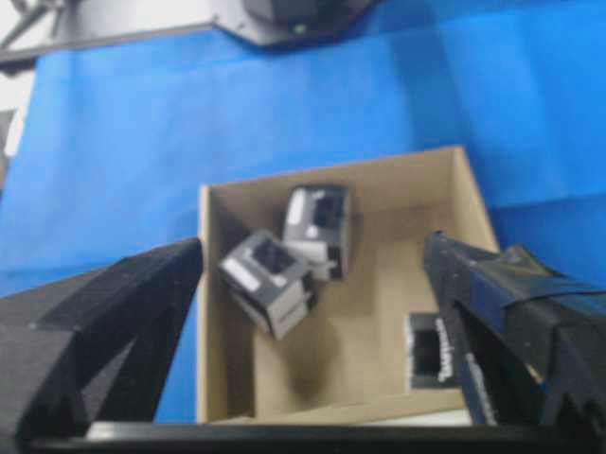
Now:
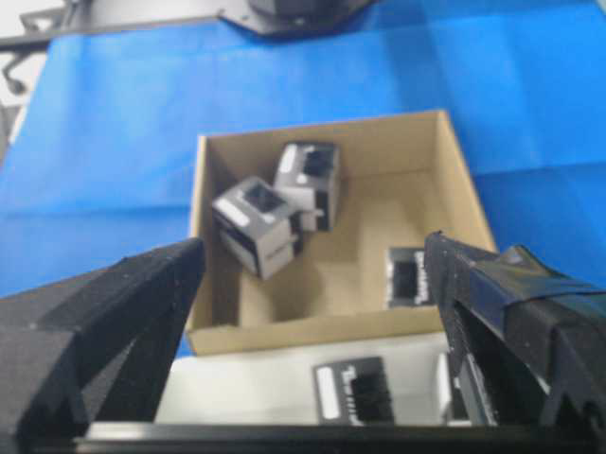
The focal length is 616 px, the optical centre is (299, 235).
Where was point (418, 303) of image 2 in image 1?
[441, 380]
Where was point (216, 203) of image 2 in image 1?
[223, 264]
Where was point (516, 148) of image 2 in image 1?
[535, 174]
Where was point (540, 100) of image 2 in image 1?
[559, 116]
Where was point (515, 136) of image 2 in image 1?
[534, 160]
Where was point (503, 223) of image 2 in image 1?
hidden
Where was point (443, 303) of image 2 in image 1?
on the gripper
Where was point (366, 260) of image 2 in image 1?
[383, 312]
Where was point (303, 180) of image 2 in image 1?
[313, 233]
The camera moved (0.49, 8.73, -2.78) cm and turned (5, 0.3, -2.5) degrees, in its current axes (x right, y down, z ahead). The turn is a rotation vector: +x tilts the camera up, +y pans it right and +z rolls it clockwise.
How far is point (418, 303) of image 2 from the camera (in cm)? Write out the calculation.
Same point in image 1: (441, 380)
Lens distortion: small
With the camera's turn undone = (441, 380) rotated by (-5, -0.3, 2.5) degrees = (433, 444)
Disparity in y = 444 - 303 = 141 px
Pixels from centre = 444 - 235 = 209 px
Depth = (focal length · move down - pixels from centre · move ahead) / disparity = (616 · 8.73 - 209 · (-2.78)) / 141 = (5377.68 - (-581.02)) / 141 = 5958.7 / 141 = 42.3 cm
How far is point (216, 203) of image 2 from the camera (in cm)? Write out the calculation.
Same point in image 1: (223, 264)
Lens distortion: small
With the camera's turn undone = (223, 264) rotated by (-5, -0.3, 2.5) degrees = (217, 315)
Disparity in y = 315 - 203 = 112 px
Pixels from centre = 315 - 235 = 80 px
Depth = (focal length · move down - pixels from centre · move ahead) / disparity = (616 · 8.73 - 80 · (-2.78)) / 112 = (5377.68 - (-222.4)) / 112 = 5600.08 / 112 = 50.0 cm
